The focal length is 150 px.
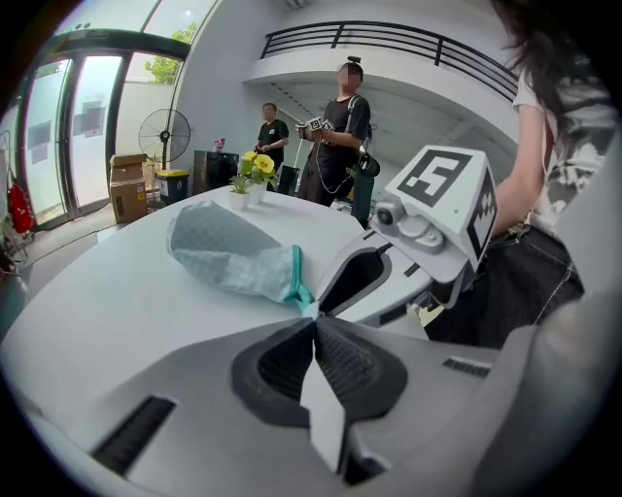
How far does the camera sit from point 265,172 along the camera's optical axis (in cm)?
37.9

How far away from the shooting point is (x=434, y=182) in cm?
8.4

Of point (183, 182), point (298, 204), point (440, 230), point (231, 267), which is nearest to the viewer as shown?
point (440, 230)

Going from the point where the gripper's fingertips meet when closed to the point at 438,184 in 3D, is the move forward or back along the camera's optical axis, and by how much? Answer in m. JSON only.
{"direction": "back", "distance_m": 0.029}

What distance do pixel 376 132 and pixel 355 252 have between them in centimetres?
501.5

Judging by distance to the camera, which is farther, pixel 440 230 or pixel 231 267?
pixel 231 267

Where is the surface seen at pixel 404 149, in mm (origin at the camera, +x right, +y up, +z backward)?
(2894, 3030, -3587)

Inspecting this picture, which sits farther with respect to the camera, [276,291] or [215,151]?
[215,151]

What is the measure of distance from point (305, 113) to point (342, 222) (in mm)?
4663

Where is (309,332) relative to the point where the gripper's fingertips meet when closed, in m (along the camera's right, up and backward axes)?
(-0.010, -0.010, 0.012)

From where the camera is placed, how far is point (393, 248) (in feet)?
0.403

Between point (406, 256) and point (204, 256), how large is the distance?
214mm

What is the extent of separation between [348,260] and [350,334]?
0.267 ft

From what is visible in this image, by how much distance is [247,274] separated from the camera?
0.554 ft

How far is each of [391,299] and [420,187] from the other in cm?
9.0

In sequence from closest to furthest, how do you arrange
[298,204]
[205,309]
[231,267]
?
1. [205,309]
2. [231,267]
3. [298,204]

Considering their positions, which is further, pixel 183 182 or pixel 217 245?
pixel 183 182

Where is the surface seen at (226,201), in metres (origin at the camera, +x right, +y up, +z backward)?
(-0.262, 0.139, -0.405)

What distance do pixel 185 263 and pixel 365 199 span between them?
131.3 cm

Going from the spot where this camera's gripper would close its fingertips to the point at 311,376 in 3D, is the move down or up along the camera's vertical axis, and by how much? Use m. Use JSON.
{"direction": "down", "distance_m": 0.067}

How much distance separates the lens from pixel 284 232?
1.099ft

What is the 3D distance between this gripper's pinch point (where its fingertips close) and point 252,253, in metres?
0.135

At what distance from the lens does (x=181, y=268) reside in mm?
163

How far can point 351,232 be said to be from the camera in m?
0.460

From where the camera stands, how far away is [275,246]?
23.4 centimetres

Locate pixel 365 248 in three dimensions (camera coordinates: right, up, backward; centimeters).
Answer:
(5.5, -0.3, -14.4)

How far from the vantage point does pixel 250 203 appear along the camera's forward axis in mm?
419
